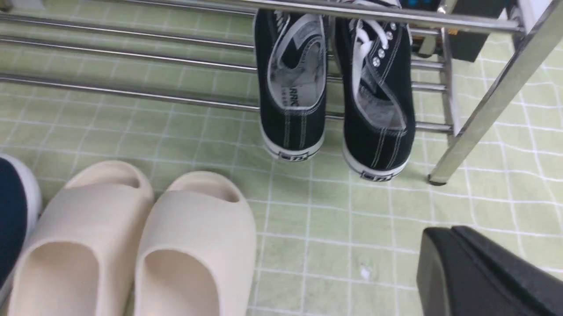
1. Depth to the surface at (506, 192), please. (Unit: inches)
19.1 in.
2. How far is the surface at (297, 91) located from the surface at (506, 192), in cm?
About 29.1 cm apart.
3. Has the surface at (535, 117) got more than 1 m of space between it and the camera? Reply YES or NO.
NO.
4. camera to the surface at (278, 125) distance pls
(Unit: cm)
Maybe 39.0 cm.
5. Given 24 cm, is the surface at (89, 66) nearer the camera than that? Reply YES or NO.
NO.
